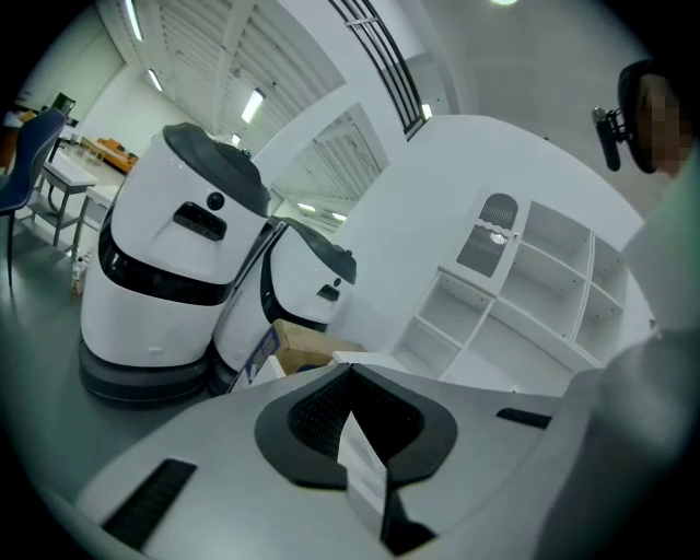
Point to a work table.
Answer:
[67,174]

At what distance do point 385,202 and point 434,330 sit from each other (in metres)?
1.203

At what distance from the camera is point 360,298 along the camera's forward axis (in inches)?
46.86

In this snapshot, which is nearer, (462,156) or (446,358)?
(446,358)

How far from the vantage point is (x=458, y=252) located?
2.259ft

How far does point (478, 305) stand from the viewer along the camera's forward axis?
69.3 cm

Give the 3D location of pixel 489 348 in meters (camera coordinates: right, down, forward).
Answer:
(0.723, 0.345, 0.665)

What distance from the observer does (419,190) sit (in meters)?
1.258

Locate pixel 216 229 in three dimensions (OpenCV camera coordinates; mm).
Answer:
(-402, -159, 408)

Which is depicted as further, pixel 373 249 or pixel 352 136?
pixel 352 136

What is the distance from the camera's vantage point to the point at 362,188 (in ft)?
8.979

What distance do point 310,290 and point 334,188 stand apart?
328.3 cm

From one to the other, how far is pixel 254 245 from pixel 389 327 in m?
0.948

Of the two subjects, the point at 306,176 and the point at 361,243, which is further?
the point at 306,176

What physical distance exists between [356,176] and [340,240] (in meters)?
1.713

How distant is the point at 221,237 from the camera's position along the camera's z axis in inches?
17.20

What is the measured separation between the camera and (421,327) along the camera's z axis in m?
0.871

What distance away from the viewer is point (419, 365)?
0.796 metres
